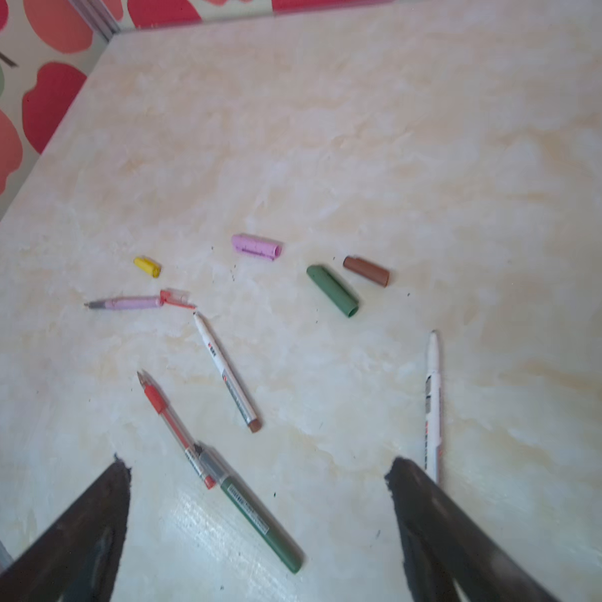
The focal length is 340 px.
Sweeping a sheet leftward across the whole view, which ends up covered last: the red pen at 162,408 or the green pen at 263,523?
the red pen
If the green pen at 263,523 were moved to the other side of the red pen at 162,408, which way would it travel in the picture, left or right?
left
If the robot must leave behind whichever item appears nearer the top of the photo, which of the red pen at 162,408 or the green pen at 263,523 does it take?
the green pen
